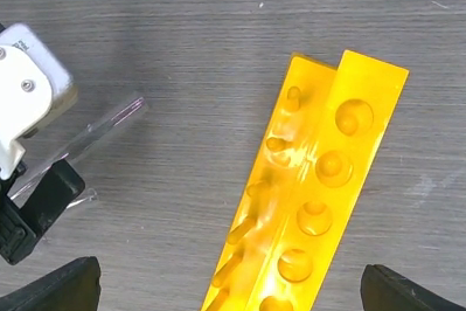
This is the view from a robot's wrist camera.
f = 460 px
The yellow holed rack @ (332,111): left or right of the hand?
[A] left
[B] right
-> B
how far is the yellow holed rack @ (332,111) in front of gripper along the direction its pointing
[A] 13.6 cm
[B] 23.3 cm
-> A
